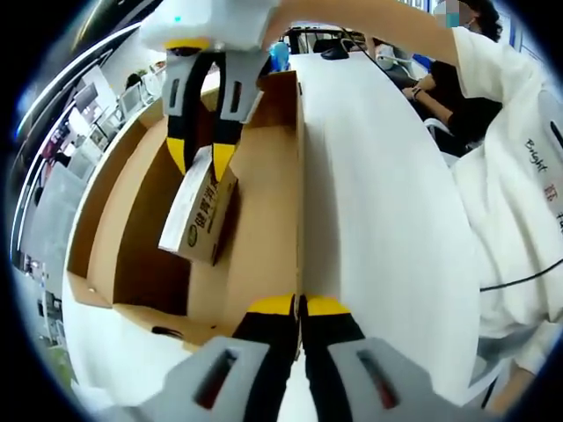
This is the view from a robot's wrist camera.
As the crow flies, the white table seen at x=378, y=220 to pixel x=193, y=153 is twenty-one centimetres.
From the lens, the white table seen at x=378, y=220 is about nineteen centimetres away.
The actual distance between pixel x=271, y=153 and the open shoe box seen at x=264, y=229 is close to eleven centimetres.
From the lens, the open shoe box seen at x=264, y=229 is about nineteen centimetres away.
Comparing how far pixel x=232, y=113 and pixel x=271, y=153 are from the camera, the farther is pixel x=271, y=153.
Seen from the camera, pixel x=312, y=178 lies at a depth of twenty-two centimetres.
